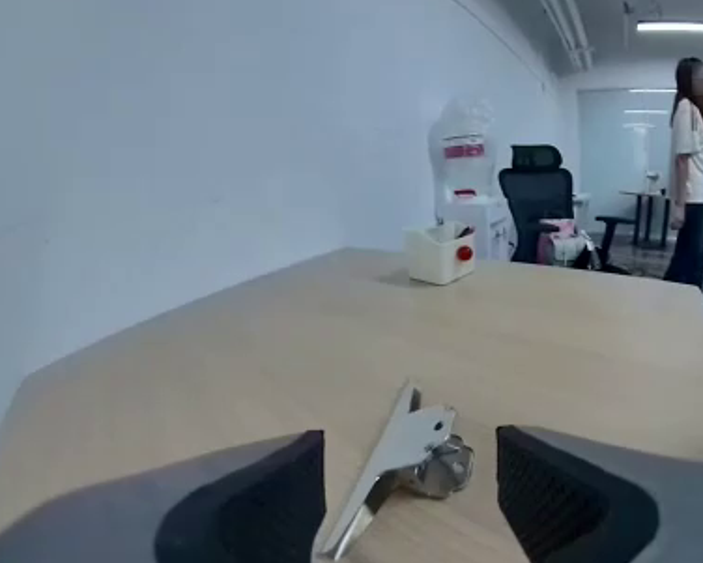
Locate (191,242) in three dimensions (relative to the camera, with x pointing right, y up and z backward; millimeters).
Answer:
(-422, 103, -723)

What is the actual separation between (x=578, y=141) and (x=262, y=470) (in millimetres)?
5251

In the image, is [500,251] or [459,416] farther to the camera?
[500,251]

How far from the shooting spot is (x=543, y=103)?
2578mm

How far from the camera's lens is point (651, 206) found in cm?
252.9

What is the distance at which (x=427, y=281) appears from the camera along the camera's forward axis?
55.6cm

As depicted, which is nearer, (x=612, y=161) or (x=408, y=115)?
(x=408, y=115)

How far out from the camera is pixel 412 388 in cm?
26.7

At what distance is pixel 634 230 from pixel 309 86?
4578mm

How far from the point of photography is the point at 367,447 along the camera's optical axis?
218 mm

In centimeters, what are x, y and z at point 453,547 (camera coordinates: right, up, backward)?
(5.3, -16.1, -12.3)

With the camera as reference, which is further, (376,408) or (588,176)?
(588,176)

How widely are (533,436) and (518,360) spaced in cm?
24.8

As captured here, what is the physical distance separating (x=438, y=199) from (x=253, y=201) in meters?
0.942

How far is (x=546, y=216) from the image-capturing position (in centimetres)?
141.0

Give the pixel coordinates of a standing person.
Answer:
(690, 174)

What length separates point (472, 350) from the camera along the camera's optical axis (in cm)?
31.3

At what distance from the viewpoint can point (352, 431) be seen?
23.9cm
